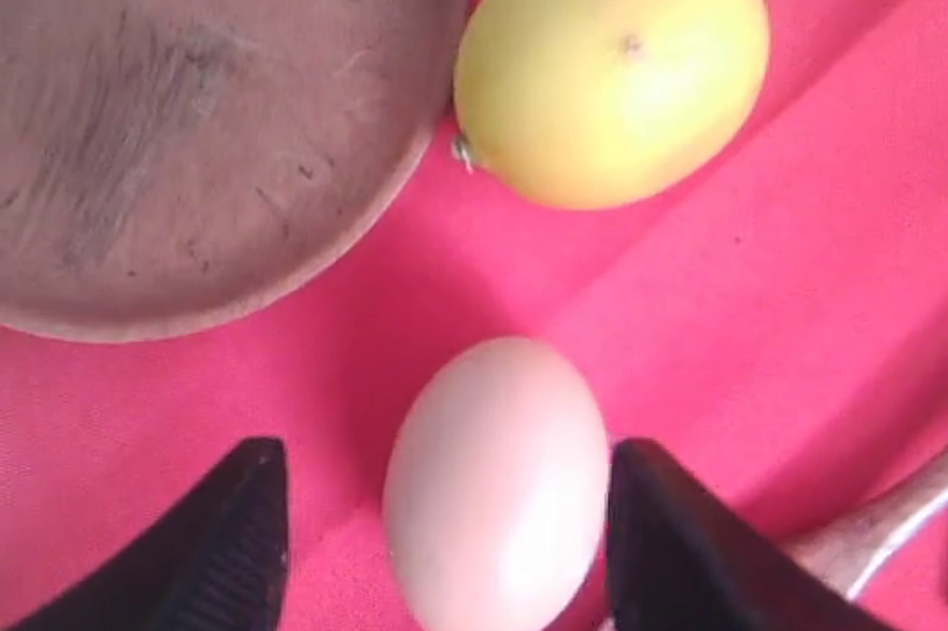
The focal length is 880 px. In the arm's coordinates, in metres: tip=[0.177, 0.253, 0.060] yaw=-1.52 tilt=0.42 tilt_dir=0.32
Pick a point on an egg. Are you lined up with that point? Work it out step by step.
Egg: at (495, 489)
Where the gripper would land: (473, 458)
Offset right in the image ≈ 0.004 m
Offset up in the image ≈ -0.004 m
Image right, in the arm's axes = (cos(yaw), sin(yaw)) = (cos(-1.52), sin(-1.52)) = (0.051, -0.999)
Image up, in the arm's axes = (-sin(yaw), cos(yaw)) = (0.999, 0.051)
Move = offset right × image right + offset up × image up = 0.004 × (0.051, -0.999) + (-0.004) × (0.999, 0.051) = (-0.004, -0.004) m
Target = tip + move = (0.177, 0.253) + (-0.004, -0.004) = (0.173, 0.249) m
Length of the move = √((-0.004)² + (-0.004)²) = 0.006 m
Lined up (within 0.02 m)? 0.006 < 0.02, so yes
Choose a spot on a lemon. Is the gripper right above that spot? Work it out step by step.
Lemon: at (610, 56)
Where the gripper would land: (473, 458)
Offset right in the image ≈ 0.023 m
Offset up in the image ≈ 0.070 m
Image right, in the arm's axes = (cos(yaw), sin(yaw)) = (cos(-1.52), sin(-1.52)) = (0.051, -0.999)
Image up, in the arm's axes = (-sin(yaw), cos(yaw)) = (0.999, 0.051)
Move = offset right × image right + offset up × image up = 0.023 × (0.051, -0.999) + 0.070 × (0.999, 0.051) = (0.071, -0.019) m
Target = tip + move = (0.177, 0.253) + (0.071, -0.019) = (0.248, 0.234) m
Length of the move = √(0.071² + (-0.019)²) = 0.073 m
Lined up (within 0.02 m)? 0.073 ≥ 0.02, so no
